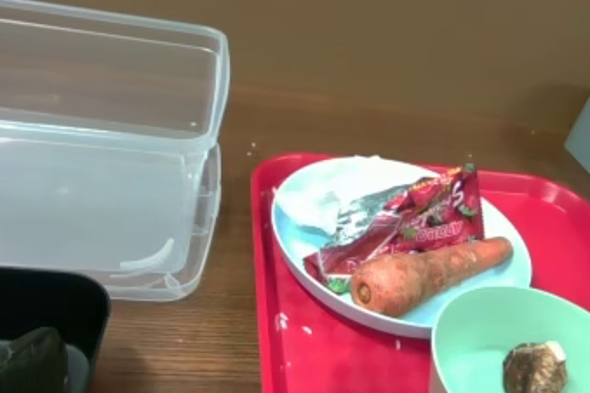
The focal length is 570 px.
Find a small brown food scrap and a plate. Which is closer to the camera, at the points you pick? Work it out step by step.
Small brown food scrap: pixel (533, 371), depth ≈ 29.1 cm
Plate: pixel (301, 240), depth ≈ 35.9 cm
Compare the depths: 29.1 < 35.9
Answer: small brown food scrap
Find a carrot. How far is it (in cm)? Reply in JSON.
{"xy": [399, 279], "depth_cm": 32.2}
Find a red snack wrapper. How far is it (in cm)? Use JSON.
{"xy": [418, 218], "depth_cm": 37.0}
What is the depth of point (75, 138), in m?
0.394
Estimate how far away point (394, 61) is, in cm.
62.7
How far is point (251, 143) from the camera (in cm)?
50.4
